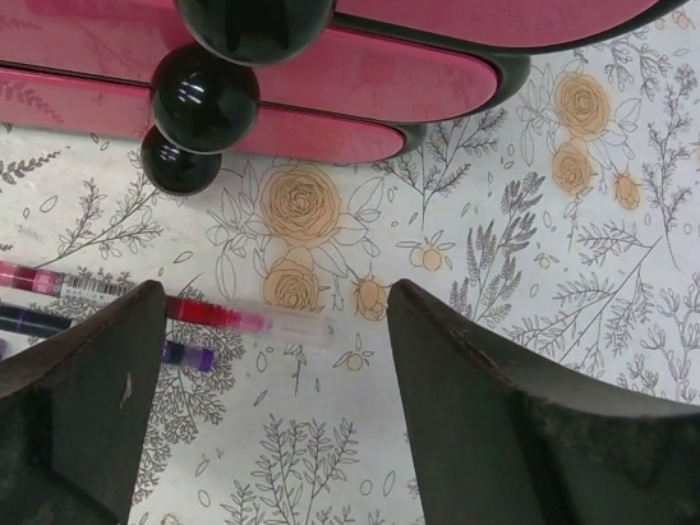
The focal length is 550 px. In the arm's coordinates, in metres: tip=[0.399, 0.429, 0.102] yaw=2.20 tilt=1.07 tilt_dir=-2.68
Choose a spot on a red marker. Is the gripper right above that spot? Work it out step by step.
Red marker: pixel (279, 323)
Going straight down, the gripper lands at: (218, 301)
Offset right in the image ≈ 0.026 m
Offset up in the image ≈ -0.009 m
Image right, in the arm's axes = (cos(yaw), sin(yaw)) = (cos(2.20), sin(2.20)) = (-0.589, 0.808)
Image up, in the arm's axes = (-sin(yaw), cos(yaw)) = (-0.808, -0.589)
Move = offset right × image right + offset up × image up = 0.026 × (-0.589, 0.808) + (-0.009) × (-0.808, -0.589) = (-0.008, 0.026) m
Goal = tip + move = (0.399, 0.429) + (-0.008, 0.026) = (0.391, 0.455) m
Distance to move = √((-0.008)² + 0.026²) = 0.027 m
Lined up (within 0.02 m)? 0.027 ≥ 0.02, so no
